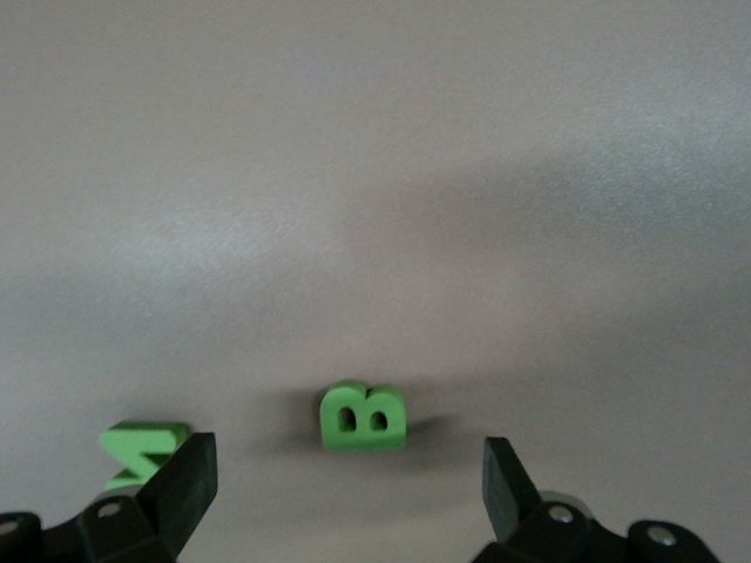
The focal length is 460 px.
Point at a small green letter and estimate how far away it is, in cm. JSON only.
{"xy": [360, 416], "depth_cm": 16.7}
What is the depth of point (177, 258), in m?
0.173
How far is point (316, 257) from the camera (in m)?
0.168
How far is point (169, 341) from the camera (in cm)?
17.7
